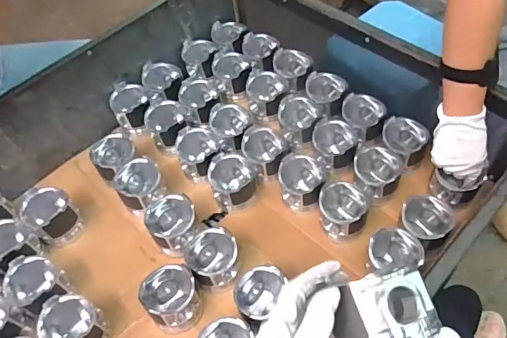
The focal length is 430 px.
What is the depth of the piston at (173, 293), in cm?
68.3
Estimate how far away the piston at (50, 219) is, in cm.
77.9
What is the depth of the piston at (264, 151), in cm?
82.9
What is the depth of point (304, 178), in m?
0.751
